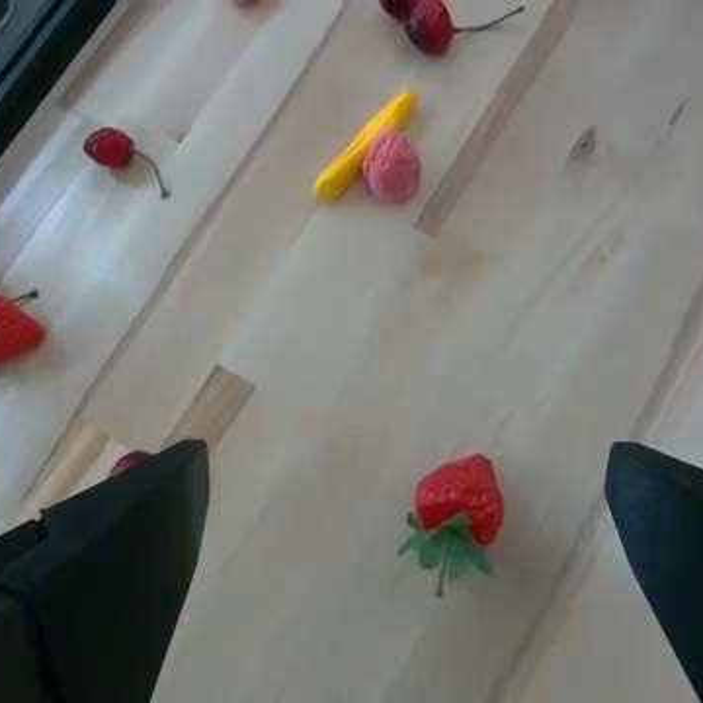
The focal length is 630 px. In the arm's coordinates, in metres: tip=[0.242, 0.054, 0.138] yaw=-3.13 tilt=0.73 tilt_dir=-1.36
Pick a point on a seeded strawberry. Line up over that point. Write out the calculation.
Seeded strawberry: pixel (459, 502)
Where the gripper would land: (442, 532)
Offset right in the picture ≈ 0.006 m
Offset up in the picture ≈ 0.009 m
Picture right, in the arm's axes = (cos(yaw), sin(yaw)) = (cos(-3.13), sin(-3.13)) = (-1.000, -0.012)
Picture up, in the arm's axes = (-sin(yaw), cos(yaw)) = (0.012, -1.000)
Move = offset right · picture right + offset up · picture up = 0.006 · (-1.000, -0.012) + 0.009 · (0.012, -1.000) = (-0.006, -0.009) m
Goal = tip + move = (0.242, 0.054) + (-0.006, -0.009) = (0.236, 0.045) m
Distance to move = √((-0.006)² + (-0.009)²) = 0.011 m
Already lined up (within 0.02 m)? 0.011 < 0.02, so yes
